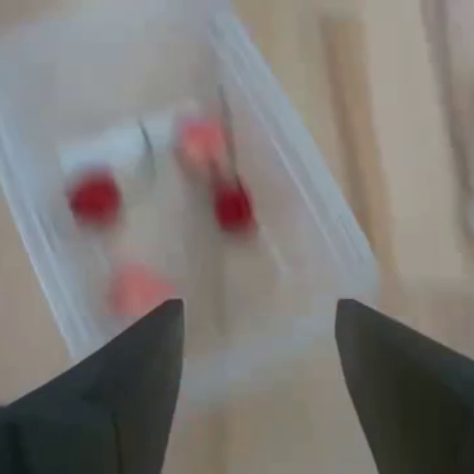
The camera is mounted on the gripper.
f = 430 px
Relative to the camera, the red strawberry seen at (x=95, y=195) sits at a depth of 0.221 m.
The red strawberry seen at (x=95, y=195) is roughly 0.026 m across.
